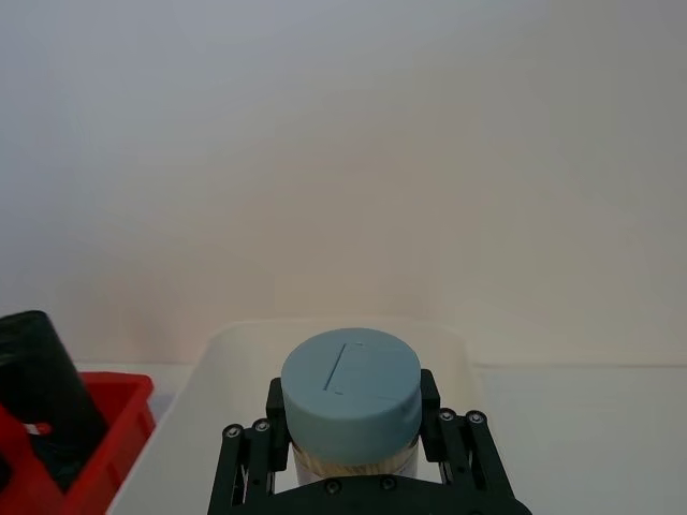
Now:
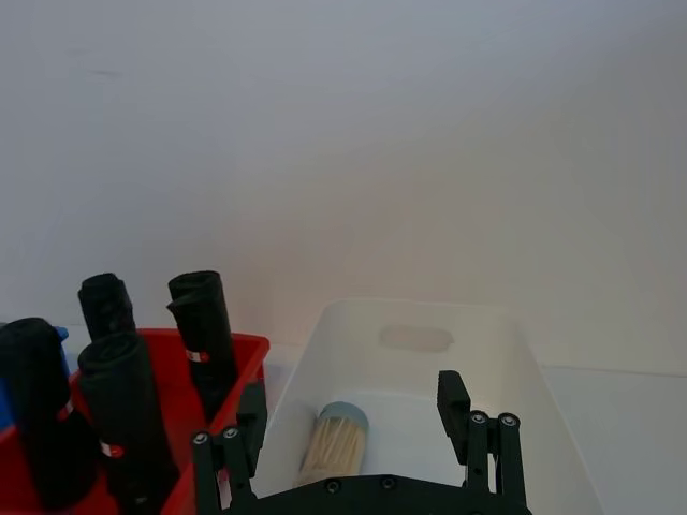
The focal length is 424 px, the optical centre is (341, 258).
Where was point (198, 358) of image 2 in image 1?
[35, 431]
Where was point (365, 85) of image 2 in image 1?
[240, 32]
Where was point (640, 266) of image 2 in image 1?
[610, 250]
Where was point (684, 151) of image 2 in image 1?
[665, 103]
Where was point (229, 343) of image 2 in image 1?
[82, 401]
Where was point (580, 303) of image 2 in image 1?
[539, 297]
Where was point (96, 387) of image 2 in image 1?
out of view
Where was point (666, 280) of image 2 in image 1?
[640, 265]
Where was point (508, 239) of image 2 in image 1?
[448, 227]
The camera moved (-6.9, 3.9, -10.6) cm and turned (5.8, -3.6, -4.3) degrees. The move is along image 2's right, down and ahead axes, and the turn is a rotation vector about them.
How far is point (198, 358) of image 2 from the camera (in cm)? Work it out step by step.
Same point in image 1: (35, 431)
Lens distortion: small
Corrected for the turn = (35, 431) rotated by (-5.8, 3.6, 4.3) degrees = (48, 451)
Shift in x = 48 - 198 = -150 px
Pixels from centre = 48 - 341 = -293 px
Depth = (focal length * move right - pixels from centre * move ahead) / shift = (424 * (-6.9) - (-293) * (-10.6)) / (-150) = (-2925.6 - 3105.8) / (-150) = -6031.4 / (-150) = 40.2 cm
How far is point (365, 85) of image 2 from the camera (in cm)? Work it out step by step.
Same point in image 1: (240, 32)
Lens distortion: small
Corrected for the turn = (240, 32) rotated by (-5.8, 3.6, 4.3) degrees = (286, 81)
Shift in x = 286 - 365 = -79 px
Pixels from centre = 286 - 341 = -55 px
Depth = (focal length * move right - pixels from centre * move ahead) / shift = (424 * (-6.9) - (-55) * (-10.6)) / (-79) = (-2925.6 - 583) / (-79) = -3508.6 / (-79) = 44.4 cm
